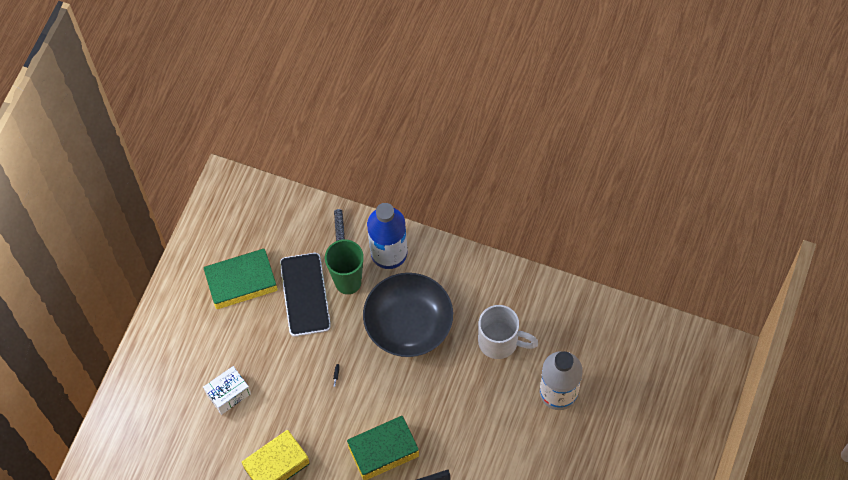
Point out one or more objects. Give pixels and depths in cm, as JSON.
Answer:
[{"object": "bowl", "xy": [408, 314], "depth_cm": 286.6}, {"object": "sponge", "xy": [277, 459], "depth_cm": 273.0}]

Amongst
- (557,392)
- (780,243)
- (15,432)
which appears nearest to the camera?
(557,392)

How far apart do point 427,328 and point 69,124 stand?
70.6cm

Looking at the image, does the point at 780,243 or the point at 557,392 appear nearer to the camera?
the point at 557,392

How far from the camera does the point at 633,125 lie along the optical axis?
12.139 ft

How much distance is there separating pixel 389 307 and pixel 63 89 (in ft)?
2.17

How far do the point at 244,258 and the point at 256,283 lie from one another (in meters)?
0.05

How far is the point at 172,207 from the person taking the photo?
3641 millimetres

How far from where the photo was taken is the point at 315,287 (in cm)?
288.5

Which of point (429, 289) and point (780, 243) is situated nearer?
point (429, 289)

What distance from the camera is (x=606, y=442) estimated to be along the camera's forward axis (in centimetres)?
277.0

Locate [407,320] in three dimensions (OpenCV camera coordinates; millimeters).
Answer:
(-28, 138, 2861)

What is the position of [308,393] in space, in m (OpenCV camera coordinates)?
(-0.195, 0.259, 2.815)

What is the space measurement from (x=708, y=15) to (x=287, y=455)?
163.7cm

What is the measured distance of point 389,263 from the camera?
9.455 ft

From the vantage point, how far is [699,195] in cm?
362.7

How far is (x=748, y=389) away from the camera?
262.7 centimetres

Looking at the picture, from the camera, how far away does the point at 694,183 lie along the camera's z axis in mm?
3639
